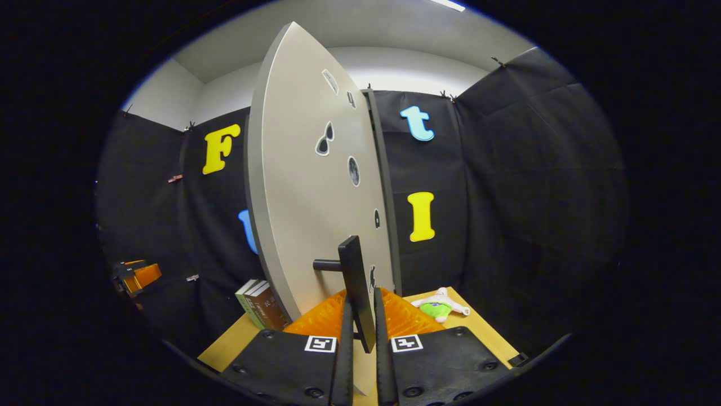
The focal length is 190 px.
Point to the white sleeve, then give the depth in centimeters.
I can't see the white sleeve here.
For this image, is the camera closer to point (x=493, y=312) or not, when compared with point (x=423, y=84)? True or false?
True
